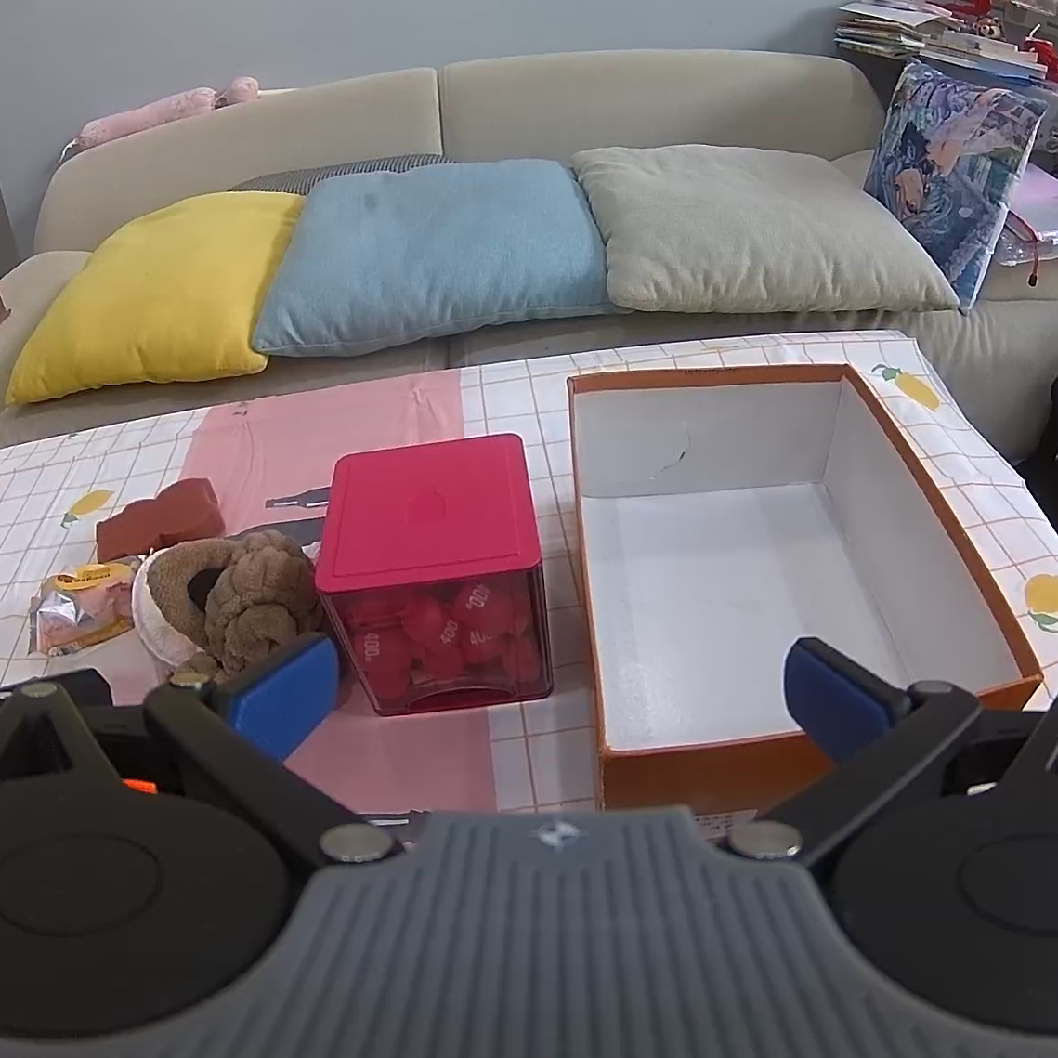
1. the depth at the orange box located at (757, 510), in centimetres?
54.7 cm
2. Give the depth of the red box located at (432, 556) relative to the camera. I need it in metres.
0.362 m
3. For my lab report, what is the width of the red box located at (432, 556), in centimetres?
11.6 cm
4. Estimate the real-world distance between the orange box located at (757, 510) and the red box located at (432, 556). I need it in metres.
0.292 m
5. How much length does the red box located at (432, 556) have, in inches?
6.6 in
